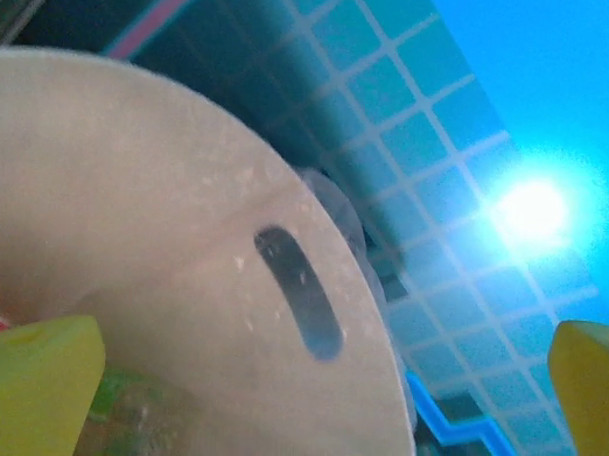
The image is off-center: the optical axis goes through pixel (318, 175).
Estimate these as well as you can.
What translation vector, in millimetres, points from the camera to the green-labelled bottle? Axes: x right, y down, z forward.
(-127, 151, 289)
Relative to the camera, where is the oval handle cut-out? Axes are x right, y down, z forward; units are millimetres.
(-12, 71, 275)
